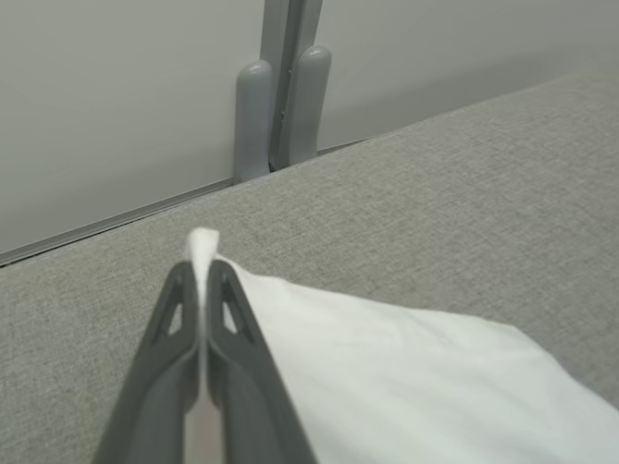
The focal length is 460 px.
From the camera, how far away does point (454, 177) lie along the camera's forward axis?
231 millimetres

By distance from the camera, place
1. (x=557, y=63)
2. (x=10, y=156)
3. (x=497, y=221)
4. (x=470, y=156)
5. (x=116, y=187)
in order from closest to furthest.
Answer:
(x=497, y=221), (x=470, y=156), (x=10, y=156), (x=116, y=187), (x=557, y=63)

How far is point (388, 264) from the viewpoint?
188mm

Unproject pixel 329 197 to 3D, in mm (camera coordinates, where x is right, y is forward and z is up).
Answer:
(9, 216, 16)

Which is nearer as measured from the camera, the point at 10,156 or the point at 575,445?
the point at 575,445

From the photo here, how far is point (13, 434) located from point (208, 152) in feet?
1.35

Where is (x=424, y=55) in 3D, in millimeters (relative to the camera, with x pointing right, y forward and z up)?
(127, 554, 200)

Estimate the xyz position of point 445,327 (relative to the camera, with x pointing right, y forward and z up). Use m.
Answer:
(0.046, 0.166, -0.033)

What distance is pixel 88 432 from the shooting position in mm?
129

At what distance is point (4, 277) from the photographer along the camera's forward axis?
0.557 ft

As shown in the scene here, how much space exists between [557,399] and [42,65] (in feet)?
1.31

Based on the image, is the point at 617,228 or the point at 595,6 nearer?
the point at 617,228

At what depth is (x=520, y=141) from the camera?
0.843 feet

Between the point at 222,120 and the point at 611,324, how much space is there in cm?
39.4

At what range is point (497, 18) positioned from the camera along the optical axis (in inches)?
22.13

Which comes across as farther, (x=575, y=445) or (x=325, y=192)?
(x=325, y=192)

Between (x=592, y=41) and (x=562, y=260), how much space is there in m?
0.61

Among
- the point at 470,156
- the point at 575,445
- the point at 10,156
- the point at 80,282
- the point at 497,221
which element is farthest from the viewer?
the point at 10,156

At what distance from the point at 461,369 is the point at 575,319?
0.05m

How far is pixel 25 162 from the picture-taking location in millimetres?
399

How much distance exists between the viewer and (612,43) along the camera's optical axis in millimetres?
702

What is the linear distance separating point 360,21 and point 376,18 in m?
0.02

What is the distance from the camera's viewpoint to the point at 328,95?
0.53 m
